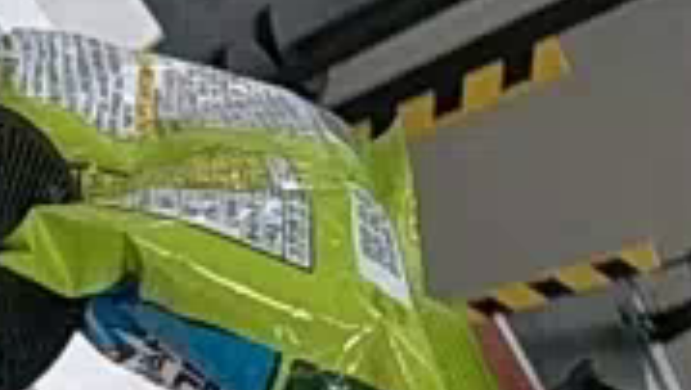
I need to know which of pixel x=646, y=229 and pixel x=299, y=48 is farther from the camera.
Probably pixel x=299, y=48.
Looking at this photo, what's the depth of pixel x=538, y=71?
The depth is 2.06 m.
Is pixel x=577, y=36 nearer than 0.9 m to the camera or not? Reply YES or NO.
NO
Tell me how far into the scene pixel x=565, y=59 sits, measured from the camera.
Pixel x=565, y=59 sits about 2.08 m away.
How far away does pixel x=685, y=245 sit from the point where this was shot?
Roughly 2.21 m from the viewpoint.
